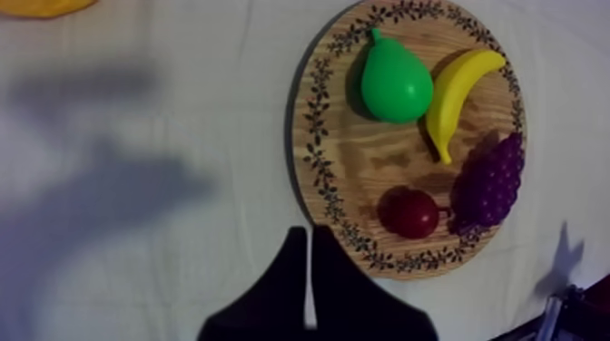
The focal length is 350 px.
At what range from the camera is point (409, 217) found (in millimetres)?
337

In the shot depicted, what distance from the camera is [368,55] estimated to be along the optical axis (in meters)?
0.341

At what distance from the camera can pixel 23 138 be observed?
253 millimetres

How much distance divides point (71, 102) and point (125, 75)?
5.9 centimetres

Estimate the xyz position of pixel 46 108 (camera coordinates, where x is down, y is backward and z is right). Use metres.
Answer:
(-0.061, -0.259, -0.241)

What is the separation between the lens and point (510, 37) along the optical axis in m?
0.419

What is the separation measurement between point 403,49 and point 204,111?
0.641 feet

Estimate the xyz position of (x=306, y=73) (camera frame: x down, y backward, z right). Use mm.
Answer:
(-93, -320, 2)

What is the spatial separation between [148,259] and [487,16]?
51.0cm

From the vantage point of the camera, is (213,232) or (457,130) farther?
(457,130)

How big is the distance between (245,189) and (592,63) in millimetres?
708

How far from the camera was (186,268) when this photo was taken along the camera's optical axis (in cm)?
31.4

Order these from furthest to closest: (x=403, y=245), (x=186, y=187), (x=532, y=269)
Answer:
(x=532, y=269)
(x=403, y=245)
(x=186, y=187)

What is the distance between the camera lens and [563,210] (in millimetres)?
500

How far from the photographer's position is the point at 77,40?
26.2 centimetres

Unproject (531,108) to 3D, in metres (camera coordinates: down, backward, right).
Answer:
(-0.098, -0.443, 0.343)

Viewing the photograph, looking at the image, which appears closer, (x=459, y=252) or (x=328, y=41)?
(x=328, y=41)

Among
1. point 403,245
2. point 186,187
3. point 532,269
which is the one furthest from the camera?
point 532,269

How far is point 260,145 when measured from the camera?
0.326m

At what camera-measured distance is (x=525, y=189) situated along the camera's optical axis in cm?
45.3

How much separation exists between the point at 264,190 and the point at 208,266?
92mm

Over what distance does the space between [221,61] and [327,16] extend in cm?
11.7

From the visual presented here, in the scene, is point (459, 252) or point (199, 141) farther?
point (459, 252)
